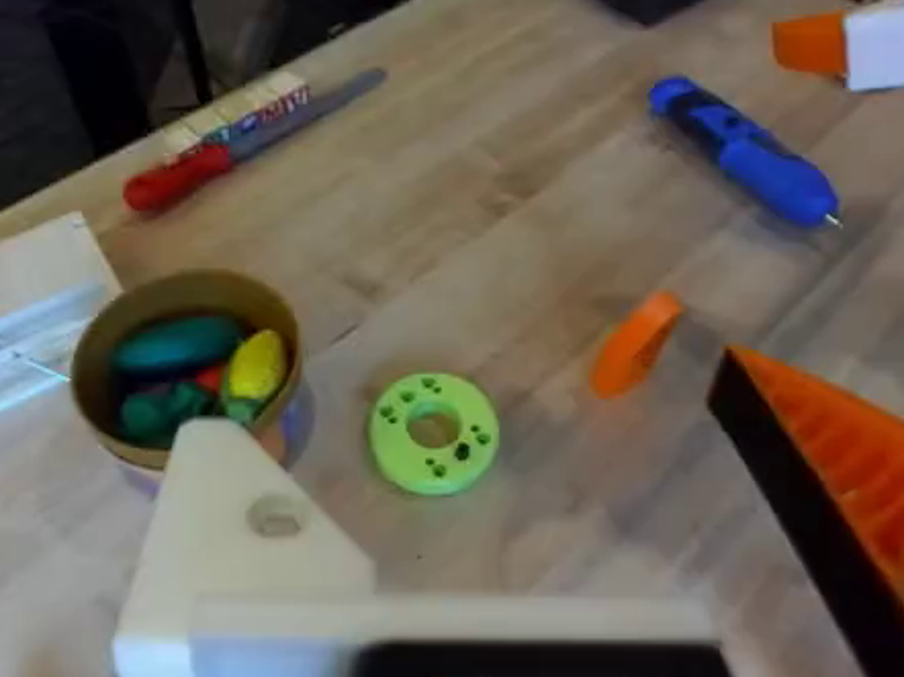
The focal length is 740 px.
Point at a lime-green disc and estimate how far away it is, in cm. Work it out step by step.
Location: (438, 467)
Edges: (369, 433), (498, 433)
Span in the image = 498 - 369 = 129 px
True span: about 8.8 cm
Distance = focal length * true span / span in the image = 740 * 8.8 / 129 = 50.5 cm
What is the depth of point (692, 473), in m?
0.508
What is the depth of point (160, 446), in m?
0.447
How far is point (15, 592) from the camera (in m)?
0.468
